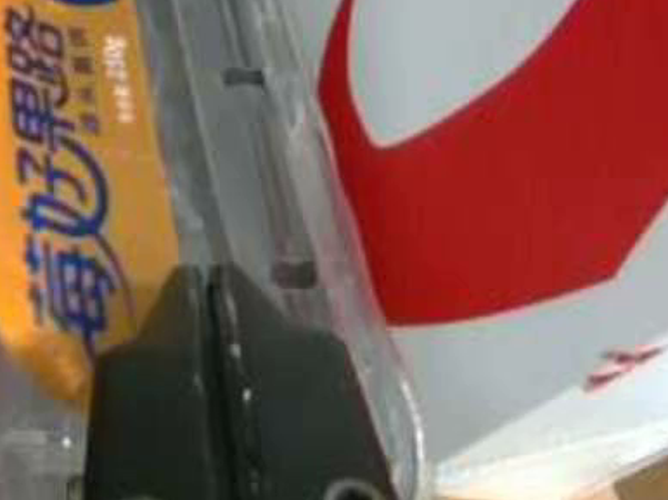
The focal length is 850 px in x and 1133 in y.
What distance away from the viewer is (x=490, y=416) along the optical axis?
264 millimetres

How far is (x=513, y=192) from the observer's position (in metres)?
0.27

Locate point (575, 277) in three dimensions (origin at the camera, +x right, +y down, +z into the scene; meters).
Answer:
(0.064, 0.006, 0.256)

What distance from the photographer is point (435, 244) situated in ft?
0.91

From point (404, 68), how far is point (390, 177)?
1.06 inches

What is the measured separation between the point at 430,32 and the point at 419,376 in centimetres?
8.2

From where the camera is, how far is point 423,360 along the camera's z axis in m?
0.28

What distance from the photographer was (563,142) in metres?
0.26

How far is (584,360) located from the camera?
0.25m

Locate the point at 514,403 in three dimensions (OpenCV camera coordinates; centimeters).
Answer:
(5.0, 3.3, 26.1)

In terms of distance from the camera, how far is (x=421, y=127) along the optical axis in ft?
0.93

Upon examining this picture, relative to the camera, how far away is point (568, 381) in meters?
0.26

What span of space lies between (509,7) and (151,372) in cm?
18.2

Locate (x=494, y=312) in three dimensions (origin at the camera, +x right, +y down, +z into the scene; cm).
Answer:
(4.5, 1.4, 26.6)

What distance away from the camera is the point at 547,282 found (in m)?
0.26
